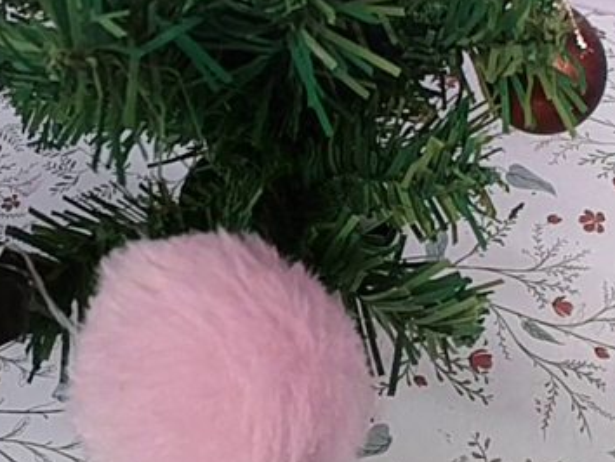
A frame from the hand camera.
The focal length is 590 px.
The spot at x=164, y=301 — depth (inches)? About 3.2 inches.
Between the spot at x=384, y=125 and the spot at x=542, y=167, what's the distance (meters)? About 0.237 meters.
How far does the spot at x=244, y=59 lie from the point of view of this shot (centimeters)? About 11.7 centimeters.
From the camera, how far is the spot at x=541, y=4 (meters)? About 0.112 meters.
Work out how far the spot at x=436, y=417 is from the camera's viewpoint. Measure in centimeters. About 25.2 centimeters.
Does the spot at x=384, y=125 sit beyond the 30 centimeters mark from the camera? No.
